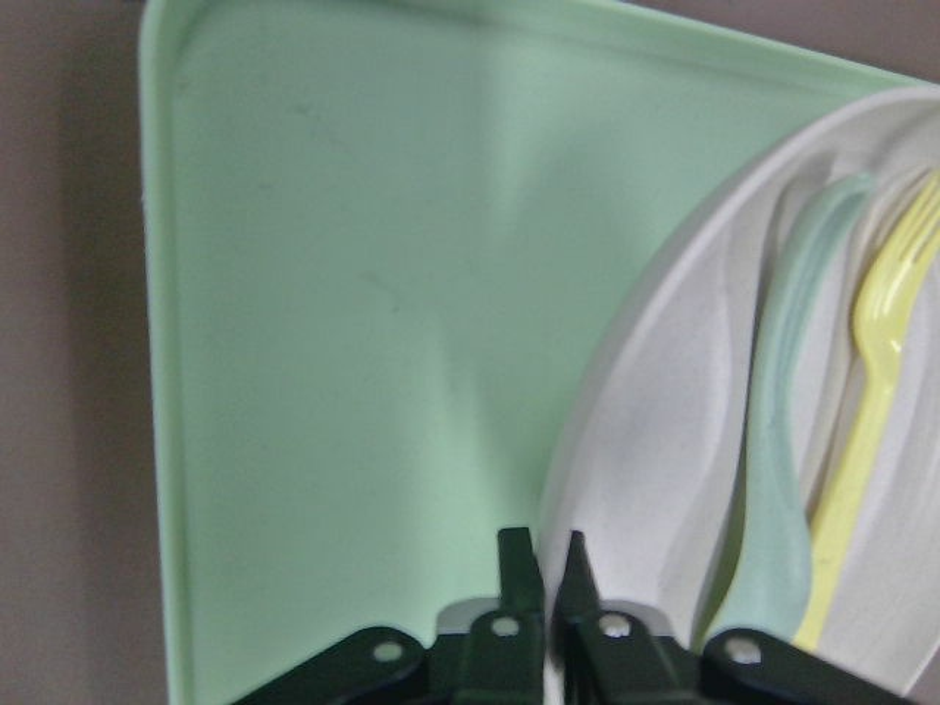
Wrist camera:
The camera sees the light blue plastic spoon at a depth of 20.4 cm.
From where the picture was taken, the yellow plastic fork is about 20.8 cm away.
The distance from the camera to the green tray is 21.1 cm.
